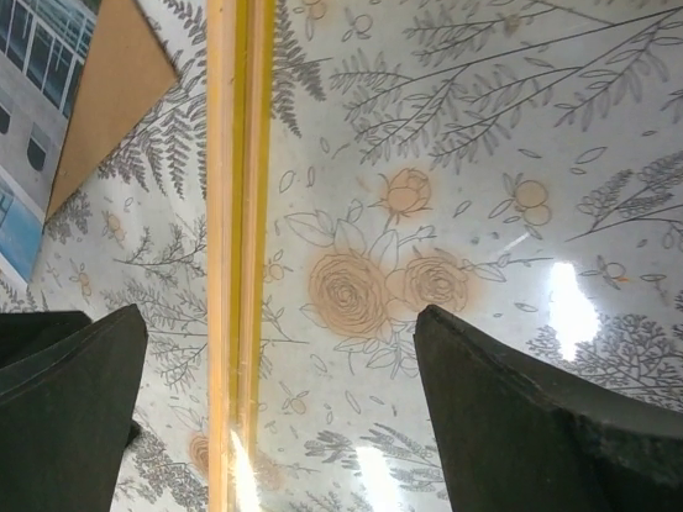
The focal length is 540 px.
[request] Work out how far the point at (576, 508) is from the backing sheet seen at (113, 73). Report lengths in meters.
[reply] 0.265 m
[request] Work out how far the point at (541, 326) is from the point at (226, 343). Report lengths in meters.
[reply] 0.157 m
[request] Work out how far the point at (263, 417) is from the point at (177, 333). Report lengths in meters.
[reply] 0.070 m
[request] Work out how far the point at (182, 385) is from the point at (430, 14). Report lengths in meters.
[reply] 0.250 m
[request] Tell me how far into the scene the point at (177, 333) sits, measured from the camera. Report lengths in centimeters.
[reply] 30.8 cm
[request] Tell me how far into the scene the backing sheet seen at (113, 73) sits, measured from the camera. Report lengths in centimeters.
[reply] 25.6 cm
